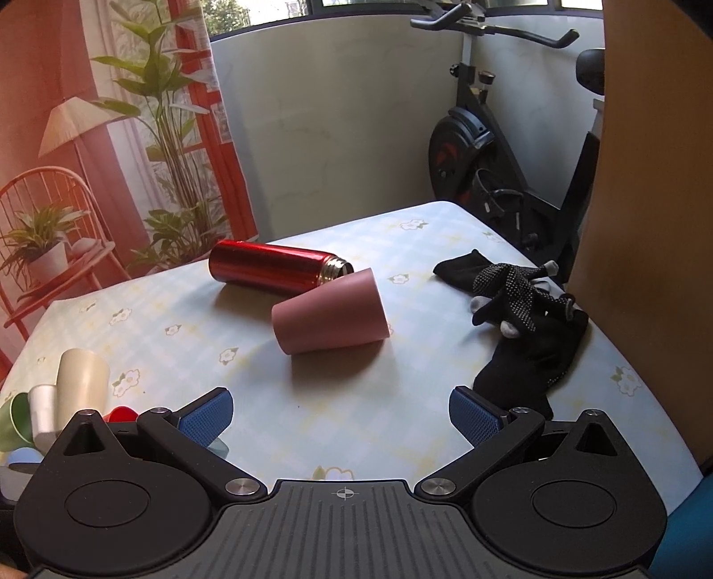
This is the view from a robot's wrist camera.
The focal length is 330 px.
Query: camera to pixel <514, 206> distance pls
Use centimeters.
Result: 80.6 cm.
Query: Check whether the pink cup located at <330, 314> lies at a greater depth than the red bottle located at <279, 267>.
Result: Nope.
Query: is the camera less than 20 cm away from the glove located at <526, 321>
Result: Nope.
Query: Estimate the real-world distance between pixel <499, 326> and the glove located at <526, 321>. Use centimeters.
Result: 4.3 cm.
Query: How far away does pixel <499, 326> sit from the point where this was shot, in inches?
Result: 14.0 in.
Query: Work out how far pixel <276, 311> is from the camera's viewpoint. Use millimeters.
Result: 335 mm.
